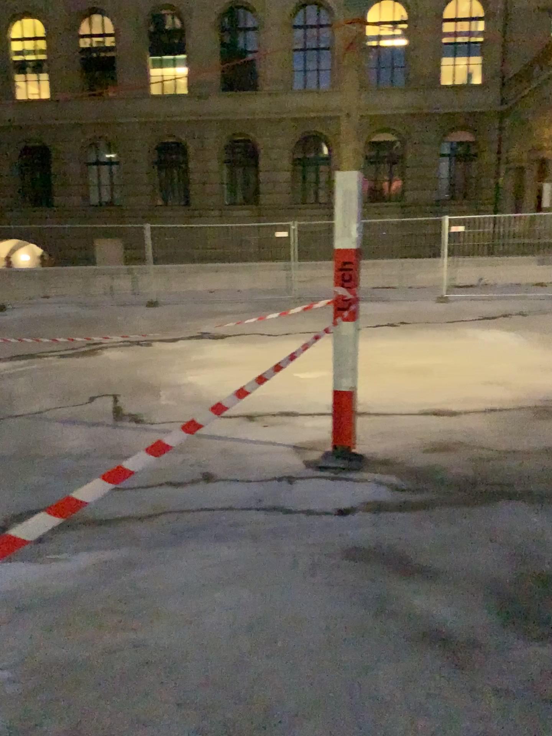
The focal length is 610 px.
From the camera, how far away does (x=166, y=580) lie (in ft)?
9.58

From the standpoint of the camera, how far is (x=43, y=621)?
265 centimetres

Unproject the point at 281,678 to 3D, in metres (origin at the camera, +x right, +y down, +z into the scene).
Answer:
(0.03, 1.16, 2.23)

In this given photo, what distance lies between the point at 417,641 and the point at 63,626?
1.48 m

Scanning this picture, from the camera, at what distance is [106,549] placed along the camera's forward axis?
3.23 meters

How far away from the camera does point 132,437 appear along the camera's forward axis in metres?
4.90

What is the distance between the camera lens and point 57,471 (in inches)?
172

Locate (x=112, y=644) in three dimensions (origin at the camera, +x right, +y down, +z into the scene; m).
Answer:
(-0.66, 1.15, 2.47)

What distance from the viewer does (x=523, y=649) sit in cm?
233

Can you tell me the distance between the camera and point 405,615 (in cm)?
257

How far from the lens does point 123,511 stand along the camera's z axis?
3645 mm

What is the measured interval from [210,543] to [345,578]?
2.57 ft

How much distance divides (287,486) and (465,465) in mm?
1254

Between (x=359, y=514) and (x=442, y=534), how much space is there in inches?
19.7

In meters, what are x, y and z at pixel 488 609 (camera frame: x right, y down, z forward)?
(0.91, 1.06, 2.58)

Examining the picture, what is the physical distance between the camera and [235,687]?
220 centimetres

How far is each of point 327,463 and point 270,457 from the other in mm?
430
